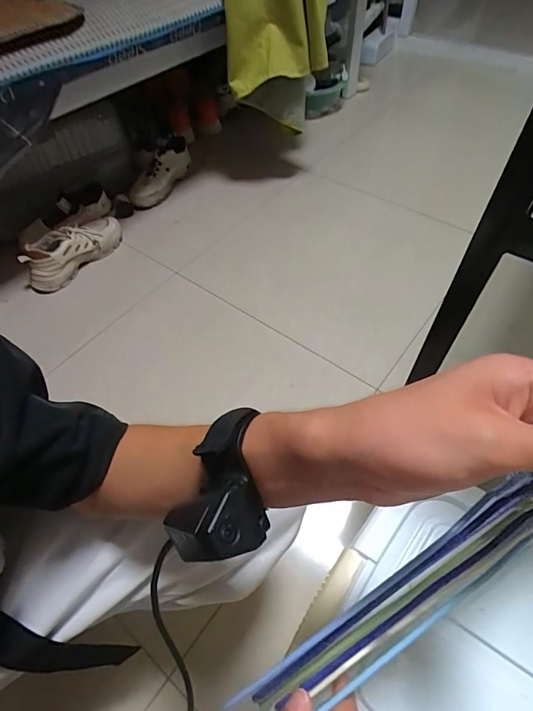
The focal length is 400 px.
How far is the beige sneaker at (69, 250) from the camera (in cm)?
106.9
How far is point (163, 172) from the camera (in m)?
1.208
